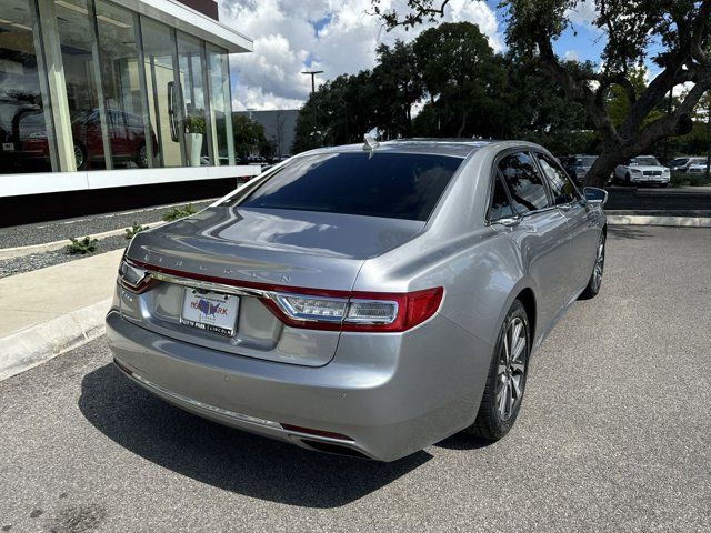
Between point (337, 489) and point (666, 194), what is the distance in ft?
60.1

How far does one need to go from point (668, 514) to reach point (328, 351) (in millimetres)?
1661

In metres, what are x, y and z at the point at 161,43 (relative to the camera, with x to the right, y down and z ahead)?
(-5.00, -5.75, 14.66)

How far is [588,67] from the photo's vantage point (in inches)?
651

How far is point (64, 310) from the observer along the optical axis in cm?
507

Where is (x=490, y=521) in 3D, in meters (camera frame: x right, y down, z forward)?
(0.58, 1.10, 2.45)

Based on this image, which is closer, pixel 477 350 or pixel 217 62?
pixel 477 350

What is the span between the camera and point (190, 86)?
1578 cm

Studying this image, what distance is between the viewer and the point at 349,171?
3.49 m

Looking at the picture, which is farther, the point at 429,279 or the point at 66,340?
the point at 66,340

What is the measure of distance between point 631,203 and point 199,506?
15.6 meters

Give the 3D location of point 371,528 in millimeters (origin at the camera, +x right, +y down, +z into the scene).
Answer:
(68, 1111, 2412)

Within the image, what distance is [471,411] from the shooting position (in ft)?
9.00

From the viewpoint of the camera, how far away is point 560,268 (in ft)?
13.4

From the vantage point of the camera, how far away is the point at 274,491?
2.66 metres

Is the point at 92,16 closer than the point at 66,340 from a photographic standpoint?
No

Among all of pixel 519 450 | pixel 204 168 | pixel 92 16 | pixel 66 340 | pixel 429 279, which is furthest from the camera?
pixel 204 168

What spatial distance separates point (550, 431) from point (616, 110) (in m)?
44.7

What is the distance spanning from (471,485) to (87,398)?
248 centimetres

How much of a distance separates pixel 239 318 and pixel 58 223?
30.9 ft

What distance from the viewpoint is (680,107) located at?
13031 millimetres

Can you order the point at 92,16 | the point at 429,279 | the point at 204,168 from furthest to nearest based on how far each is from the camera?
the point at 204,168 > the point at 92,16 > the point at 429,279

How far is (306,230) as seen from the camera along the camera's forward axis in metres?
2.75
